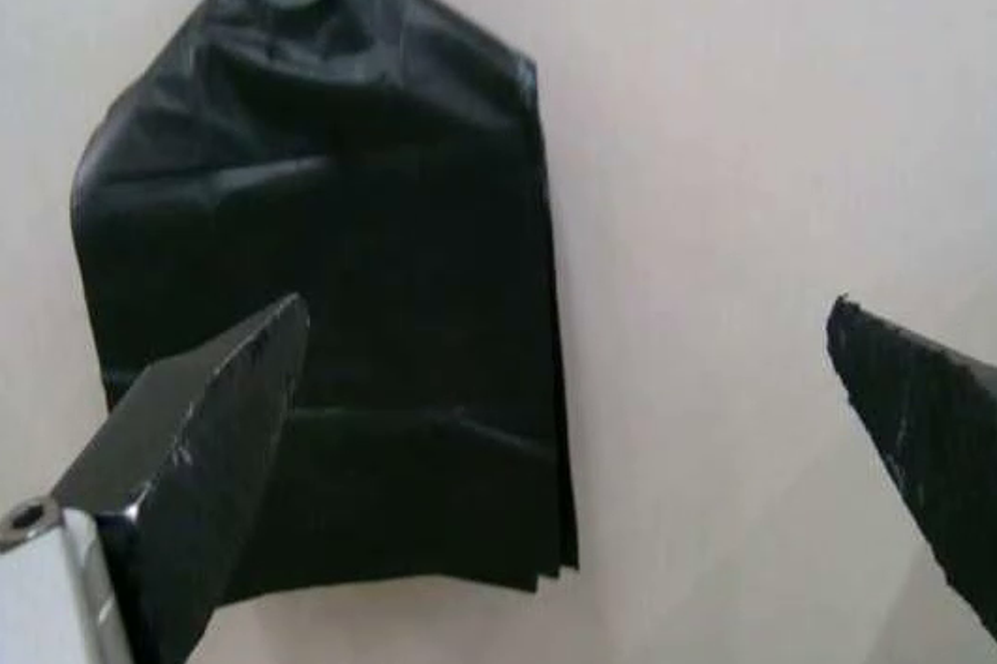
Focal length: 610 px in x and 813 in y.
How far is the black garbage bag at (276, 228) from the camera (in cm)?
39.1
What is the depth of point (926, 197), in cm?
45.6
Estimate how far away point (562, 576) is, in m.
0.552
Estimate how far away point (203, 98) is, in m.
0.392
